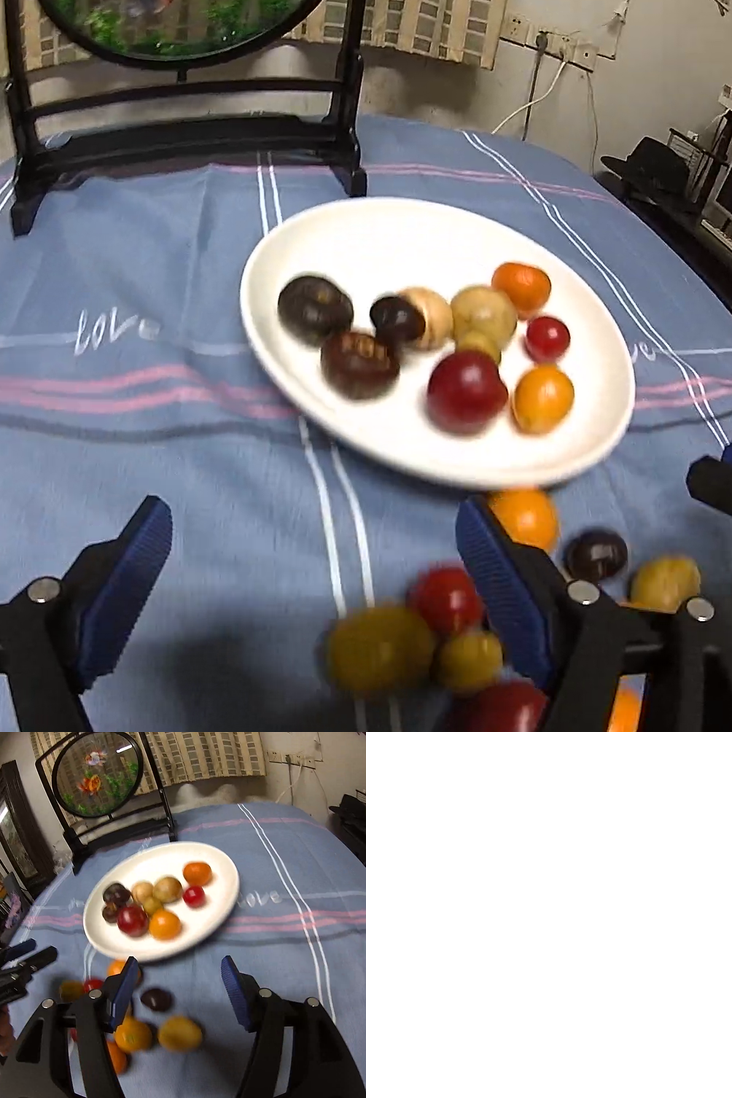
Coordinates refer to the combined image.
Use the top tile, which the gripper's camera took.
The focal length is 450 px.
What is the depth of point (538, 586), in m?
0.074
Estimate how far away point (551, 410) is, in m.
0.212
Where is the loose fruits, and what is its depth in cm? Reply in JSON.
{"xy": [447, 601], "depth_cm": 15.1}
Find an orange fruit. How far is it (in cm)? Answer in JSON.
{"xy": [543, 398], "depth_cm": 21.3}
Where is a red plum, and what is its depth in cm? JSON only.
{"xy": [466, 392], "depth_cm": 20.6}
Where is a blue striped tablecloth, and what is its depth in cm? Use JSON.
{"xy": [20, 445], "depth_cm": 19.7}
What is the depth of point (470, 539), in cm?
10.5
